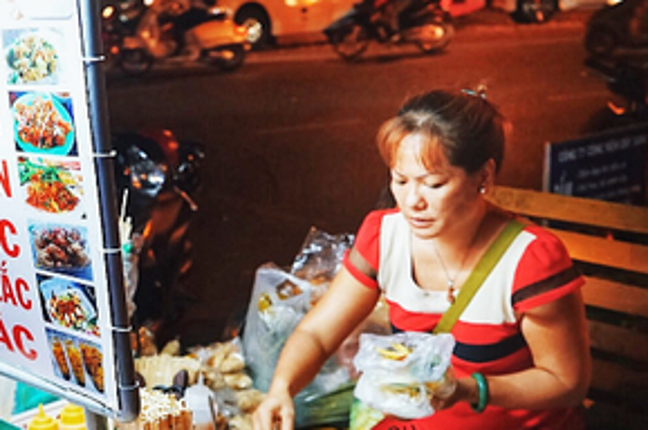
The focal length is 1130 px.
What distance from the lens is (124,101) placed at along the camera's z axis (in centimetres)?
1487

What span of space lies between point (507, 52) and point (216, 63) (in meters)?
4.71

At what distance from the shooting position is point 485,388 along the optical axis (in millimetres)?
2640

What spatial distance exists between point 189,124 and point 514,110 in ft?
12.3

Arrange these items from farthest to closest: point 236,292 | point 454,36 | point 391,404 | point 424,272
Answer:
point 454,36, point 236,292, point 424,272, point 391,404

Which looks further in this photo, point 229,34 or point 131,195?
point 229,34

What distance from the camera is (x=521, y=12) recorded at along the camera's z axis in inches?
916

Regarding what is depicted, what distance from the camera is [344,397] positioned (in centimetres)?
352

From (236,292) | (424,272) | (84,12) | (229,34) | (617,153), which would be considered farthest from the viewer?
(229,34)

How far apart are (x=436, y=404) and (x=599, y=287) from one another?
4.64 feet

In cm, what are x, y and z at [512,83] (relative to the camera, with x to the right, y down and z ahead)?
(244, -170, 1557)

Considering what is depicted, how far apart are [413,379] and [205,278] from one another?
5.11 m

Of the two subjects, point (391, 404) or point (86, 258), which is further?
point (391, 404)

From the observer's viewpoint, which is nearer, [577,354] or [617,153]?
[577,354]

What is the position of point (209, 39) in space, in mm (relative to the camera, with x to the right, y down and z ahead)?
(-1713, -2612, 17002)

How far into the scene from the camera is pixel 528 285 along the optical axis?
9.26ft

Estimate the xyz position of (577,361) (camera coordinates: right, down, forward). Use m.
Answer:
(0.61, 0.36, 2.82)

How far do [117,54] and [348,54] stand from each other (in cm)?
368

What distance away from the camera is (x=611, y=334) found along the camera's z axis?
3686mm

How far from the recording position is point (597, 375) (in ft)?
12.1

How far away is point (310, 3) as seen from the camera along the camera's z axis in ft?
66.7

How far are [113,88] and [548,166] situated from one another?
12609mm

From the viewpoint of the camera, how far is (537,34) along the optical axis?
69.0 feet
